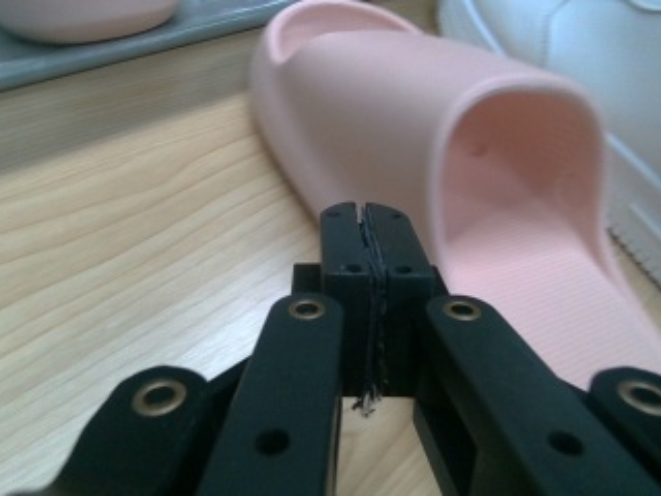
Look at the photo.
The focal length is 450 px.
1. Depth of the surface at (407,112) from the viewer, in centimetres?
13.3cm
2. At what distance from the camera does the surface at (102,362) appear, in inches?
5.6in
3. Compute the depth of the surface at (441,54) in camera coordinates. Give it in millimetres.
145mm
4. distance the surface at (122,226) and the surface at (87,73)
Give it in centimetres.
8.9cm
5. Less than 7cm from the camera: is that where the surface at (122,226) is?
no
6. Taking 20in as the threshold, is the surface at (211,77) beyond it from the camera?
no
